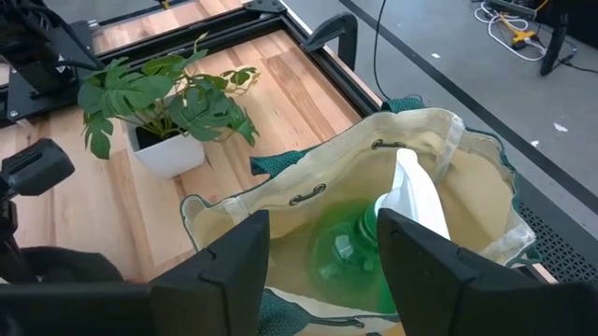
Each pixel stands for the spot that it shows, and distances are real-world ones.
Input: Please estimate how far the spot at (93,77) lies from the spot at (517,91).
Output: About 185.6 cm, straight-line.
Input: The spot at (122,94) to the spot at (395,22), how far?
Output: I get 206.7 cm.
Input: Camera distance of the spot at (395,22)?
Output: Somewhere near 194.9 cm.
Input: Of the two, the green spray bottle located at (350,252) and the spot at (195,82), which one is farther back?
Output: The spot at (195,82) sits farther back.
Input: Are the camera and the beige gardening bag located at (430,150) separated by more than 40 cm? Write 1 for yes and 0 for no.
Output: 0
